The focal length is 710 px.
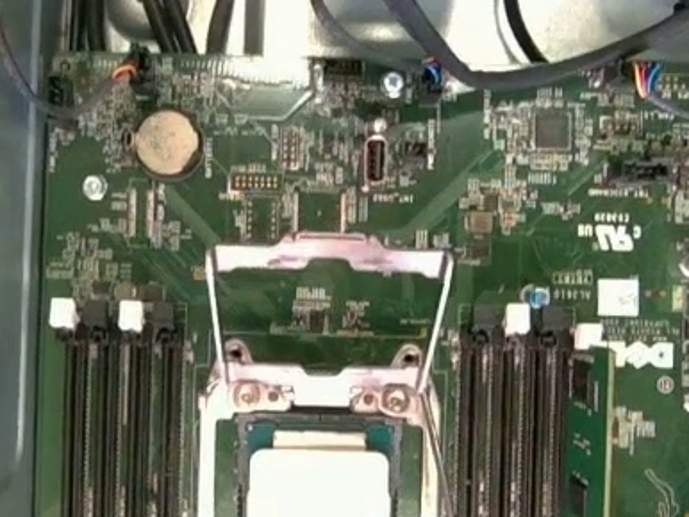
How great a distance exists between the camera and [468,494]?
0.225 m

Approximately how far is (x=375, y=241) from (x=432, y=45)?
2.43 inches

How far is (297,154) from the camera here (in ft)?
0.750

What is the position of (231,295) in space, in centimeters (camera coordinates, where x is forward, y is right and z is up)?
(22.5, -3.6, -1.2)

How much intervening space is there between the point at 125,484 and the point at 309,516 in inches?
2.33

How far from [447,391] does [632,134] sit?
10.3 cm

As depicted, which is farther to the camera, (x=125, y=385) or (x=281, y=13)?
(x=281, y=13)

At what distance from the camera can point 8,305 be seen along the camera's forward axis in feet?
0.671

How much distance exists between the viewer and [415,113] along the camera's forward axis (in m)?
0.232

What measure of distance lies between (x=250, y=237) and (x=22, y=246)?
71mm

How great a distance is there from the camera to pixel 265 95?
229mm

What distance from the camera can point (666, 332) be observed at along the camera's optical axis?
9.16 inches

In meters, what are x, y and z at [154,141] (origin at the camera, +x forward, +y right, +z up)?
(0.221, -0.060, 0.037)

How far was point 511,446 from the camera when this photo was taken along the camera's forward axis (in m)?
0.225

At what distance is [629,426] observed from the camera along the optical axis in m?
0.231
